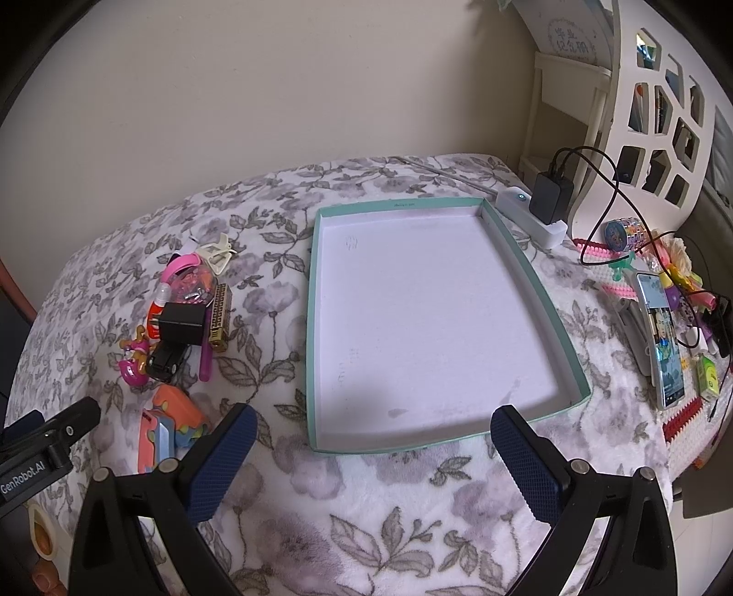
Compute the depth of point 356,540 in camera coordinates. Answer in millimetres. Tell me briefly.
Around 158 mm.
Calculate the distance from point 425,278 to point 593,410. Answer in millimetres. Tell me briefly.
It comes to 221 mm.
Ranking point 254,363 and point 471,421 by distance from the camera, which comes out farther? Tell me briefly.
Point 254,363 is more distant.
